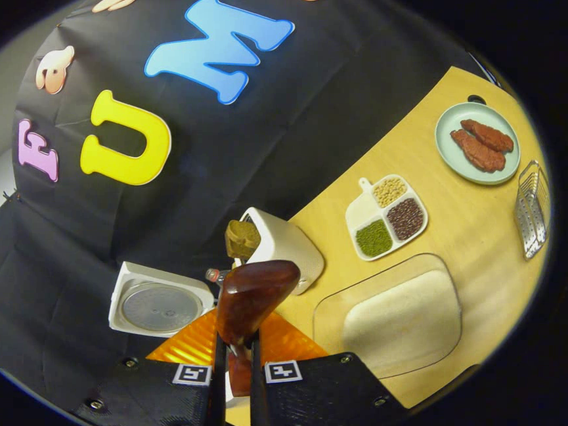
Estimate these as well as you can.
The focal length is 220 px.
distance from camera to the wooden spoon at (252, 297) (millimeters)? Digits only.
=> 74
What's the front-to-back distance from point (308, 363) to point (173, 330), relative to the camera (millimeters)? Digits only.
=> 321
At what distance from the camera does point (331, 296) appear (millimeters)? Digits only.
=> 410
